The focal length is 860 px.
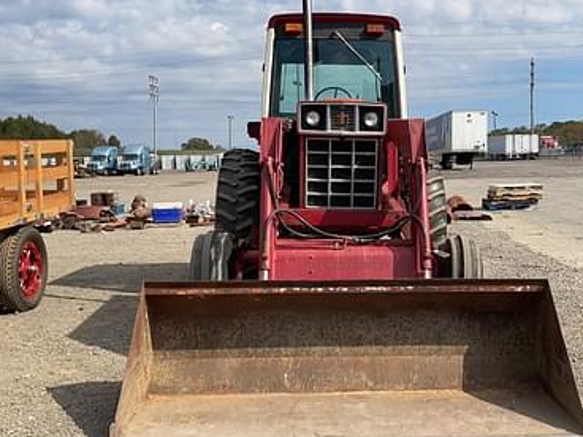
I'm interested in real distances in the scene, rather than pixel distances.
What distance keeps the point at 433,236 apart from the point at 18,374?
362 cm

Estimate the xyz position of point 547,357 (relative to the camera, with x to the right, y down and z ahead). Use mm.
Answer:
(1641, 890, 5384)

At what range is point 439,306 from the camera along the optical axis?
566cm

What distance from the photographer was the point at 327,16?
8.64m

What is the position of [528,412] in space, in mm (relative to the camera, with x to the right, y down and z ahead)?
(1437, 1179, 5096)

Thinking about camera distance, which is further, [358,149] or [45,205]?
[45,205]

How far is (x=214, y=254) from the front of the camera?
23.2 feet

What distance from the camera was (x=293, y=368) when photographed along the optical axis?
18.3 ft

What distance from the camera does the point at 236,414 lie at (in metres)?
5.20

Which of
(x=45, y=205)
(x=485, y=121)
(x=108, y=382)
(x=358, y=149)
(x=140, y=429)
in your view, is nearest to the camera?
(x=140, y=429)

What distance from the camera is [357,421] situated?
16.5 ft

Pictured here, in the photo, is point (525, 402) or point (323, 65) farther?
point (323, 65)

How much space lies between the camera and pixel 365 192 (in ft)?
24.7

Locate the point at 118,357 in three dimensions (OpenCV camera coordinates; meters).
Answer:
(-1.37, 1.10, 6.86)

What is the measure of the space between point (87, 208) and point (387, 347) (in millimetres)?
14434

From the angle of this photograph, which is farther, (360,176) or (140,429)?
(360,176)

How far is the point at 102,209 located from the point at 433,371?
14.6 metres

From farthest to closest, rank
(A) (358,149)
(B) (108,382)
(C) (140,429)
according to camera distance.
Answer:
(A) (358,149) → (B) (108,382) → (C) (140,429)

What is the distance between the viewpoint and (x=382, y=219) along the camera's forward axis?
7471 millimetres

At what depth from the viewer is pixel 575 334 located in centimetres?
722

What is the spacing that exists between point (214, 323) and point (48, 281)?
19.2 feet

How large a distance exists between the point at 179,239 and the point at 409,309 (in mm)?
10268

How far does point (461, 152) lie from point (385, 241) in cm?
5150
